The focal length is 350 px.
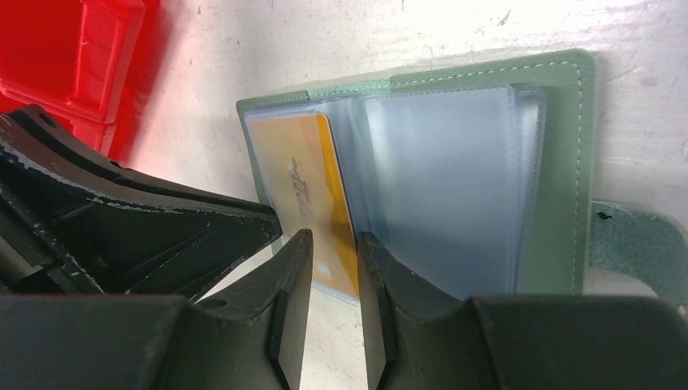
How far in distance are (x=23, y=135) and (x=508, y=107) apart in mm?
165

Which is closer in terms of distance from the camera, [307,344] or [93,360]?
[93,360]

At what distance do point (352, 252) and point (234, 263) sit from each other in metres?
0.063

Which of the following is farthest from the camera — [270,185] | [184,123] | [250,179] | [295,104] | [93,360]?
[184,123]

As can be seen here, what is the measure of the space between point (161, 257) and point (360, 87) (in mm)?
114

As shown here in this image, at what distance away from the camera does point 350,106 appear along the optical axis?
13.9 centimetres

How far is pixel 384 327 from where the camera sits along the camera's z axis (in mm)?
69

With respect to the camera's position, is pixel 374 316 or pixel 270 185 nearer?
pixel 374 316

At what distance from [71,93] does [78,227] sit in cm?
17.0

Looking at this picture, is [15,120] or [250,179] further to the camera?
[250,179]

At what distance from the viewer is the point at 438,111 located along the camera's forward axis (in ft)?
0.386

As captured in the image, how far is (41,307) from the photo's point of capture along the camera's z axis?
1.26 inches

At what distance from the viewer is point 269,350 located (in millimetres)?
61

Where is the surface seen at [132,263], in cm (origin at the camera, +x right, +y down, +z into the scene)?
(-9.1, 3.0, 15.0)

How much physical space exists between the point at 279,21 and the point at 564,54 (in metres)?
0.119

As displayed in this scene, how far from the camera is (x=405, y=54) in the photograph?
126 mm

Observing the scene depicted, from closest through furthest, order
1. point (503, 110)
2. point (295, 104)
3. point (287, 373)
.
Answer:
point (287, 373) → point (503, 110) → point (295, 104)

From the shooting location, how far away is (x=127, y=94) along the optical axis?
0.301 meters

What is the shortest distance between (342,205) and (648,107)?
0.332ft

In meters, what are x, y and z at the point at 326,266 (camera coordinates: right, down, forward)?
(-0.009, 0.035, 0.175)

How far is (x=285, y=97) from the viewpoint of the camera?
0.570 feet

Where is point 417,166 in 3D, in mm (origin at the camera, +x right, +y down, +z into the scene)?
(26, -10, 127)

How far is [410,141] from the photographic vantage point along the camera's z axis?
0.414 feet
